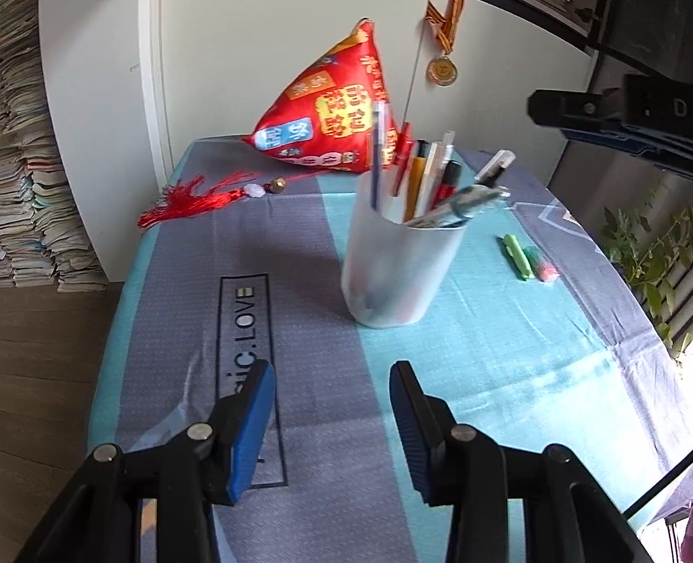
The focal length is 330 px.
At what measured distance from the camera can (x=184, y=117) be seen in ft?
1.870

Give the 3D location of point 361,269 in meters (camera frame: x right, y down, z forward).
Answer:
(0.010, -0.008, 0.214)

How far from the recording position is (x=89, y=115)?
44.0 centimetres

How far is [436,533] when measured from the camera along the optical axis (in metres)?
0.144

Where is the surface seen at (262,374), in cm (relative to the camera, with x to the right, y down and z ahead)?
(-2.9, 3.1, 10.7)

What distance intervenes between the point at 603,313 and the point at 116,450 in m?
0.422

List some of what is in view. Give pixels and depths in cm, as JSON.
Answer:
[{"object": "pen cup", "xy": [397, 268], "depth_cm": 20.0}, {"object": "tablecloth", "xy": [524, 365], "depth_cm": 23.4}]

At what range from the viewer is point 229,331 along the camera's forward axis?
22.0cm

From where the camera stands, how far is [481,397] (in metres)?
0.211

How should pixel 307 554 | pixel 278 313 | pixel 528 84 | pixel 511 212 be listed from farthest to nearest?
1. pixel 528 84
2. pixel 511 212
3. pixel 278 313
4. pixel 307 554

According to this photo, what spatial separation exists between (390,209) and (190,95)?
0.568m

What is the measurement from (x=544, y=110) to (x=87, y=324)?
1068 millimetres

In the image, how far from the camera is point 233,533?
13.0 cm

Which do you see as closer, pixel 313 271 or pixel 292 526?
pixel 292 526

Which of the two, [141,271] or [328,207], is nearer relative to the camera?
[141,271]

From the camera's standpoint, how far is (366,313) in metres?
0.234

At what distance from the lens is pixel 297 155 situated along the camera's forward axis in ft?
1.108

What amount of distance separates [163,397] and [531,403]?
257mm
